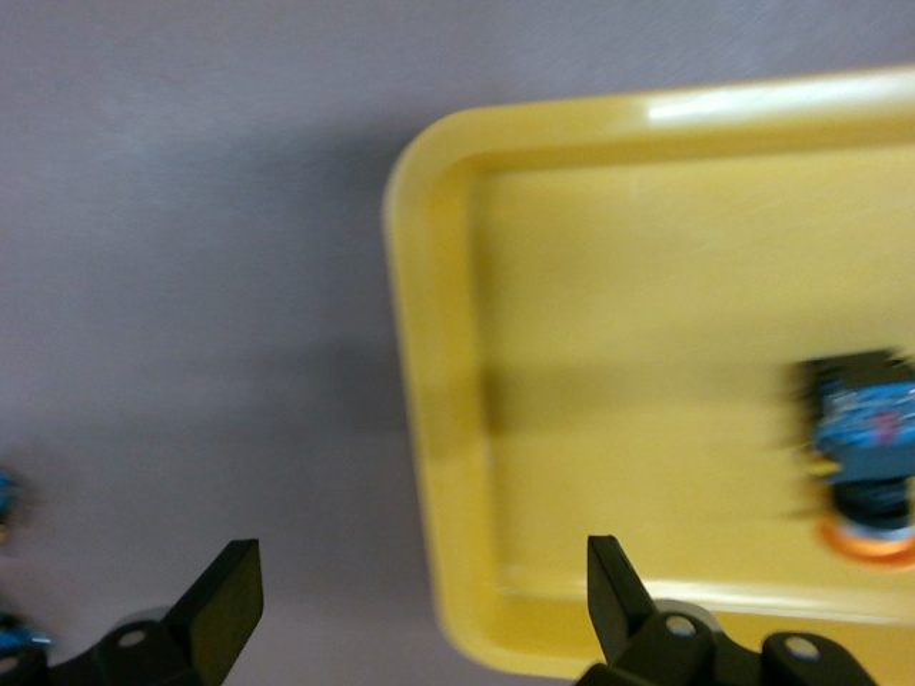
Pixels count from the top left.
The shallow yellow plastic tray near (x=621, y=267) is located 5.1 in from the end effector's fingertips.
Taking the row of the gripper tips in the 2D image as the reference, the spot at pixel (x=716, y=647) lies below it.
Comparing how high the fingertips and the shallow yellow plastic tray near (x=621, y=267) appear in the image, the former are lower.
